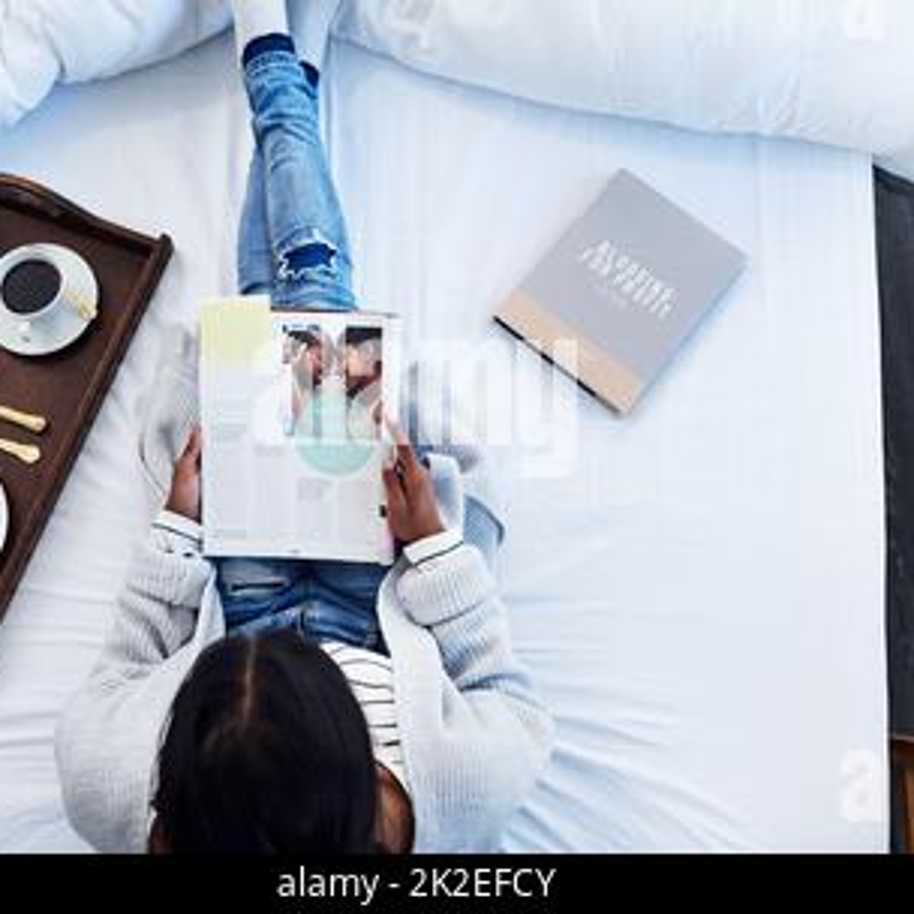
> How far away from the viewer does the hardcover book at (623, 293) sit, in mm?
2110 millimeters.
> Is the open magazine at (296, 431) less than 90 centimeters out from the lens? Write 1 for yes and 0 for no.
0
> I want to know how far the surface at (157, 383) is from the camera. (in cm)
Close to 203.2 centimeters.
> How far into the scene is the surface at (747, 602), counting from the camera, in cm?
The camera is 201.0 centimeters from the surface at (747, 602).
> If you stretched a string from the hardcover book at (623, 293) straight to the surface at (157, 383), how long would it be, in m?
0.580 meters or so.
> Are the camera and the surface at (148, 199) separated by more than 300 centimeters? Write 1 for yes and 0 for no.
0
